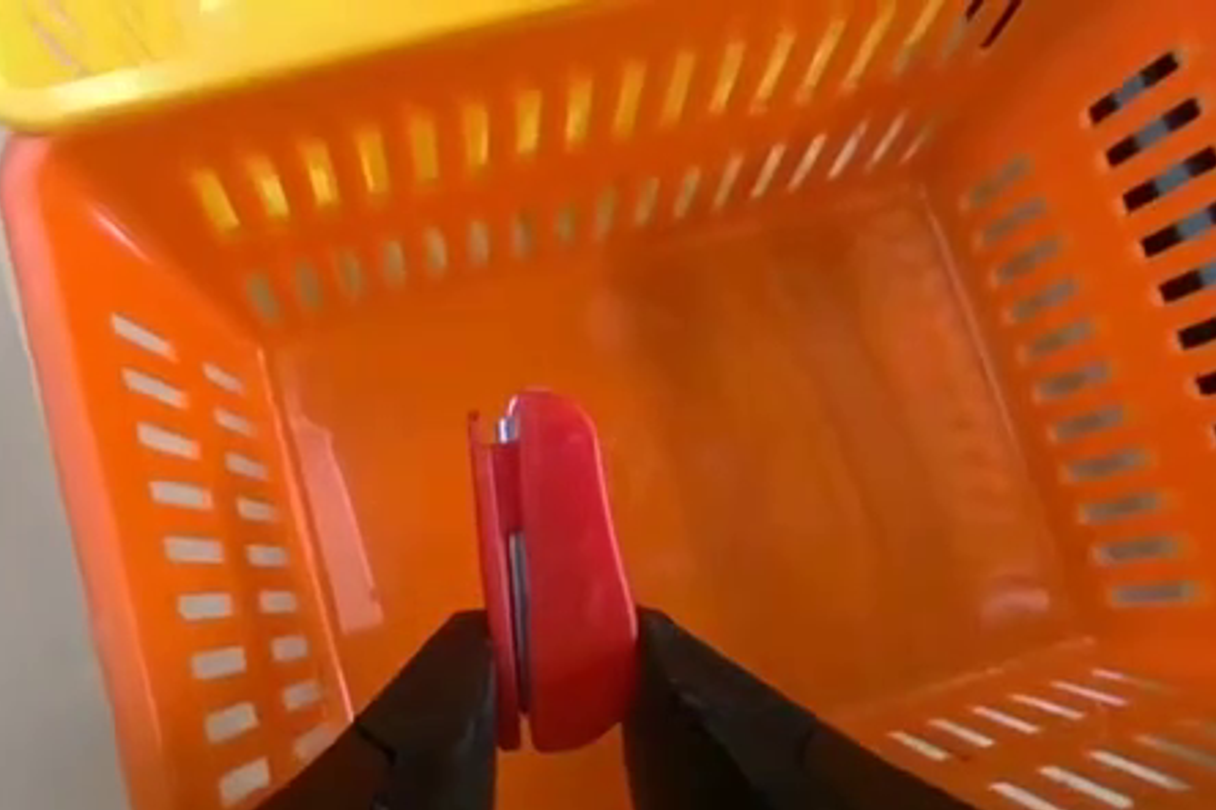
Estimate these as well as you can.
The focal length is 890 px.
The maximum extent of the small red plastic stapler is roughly 38 millimetres.
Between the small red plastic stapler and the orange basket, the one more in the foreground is the small red plastic stapler.
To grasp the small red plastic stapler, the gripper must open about 15 millimetres.
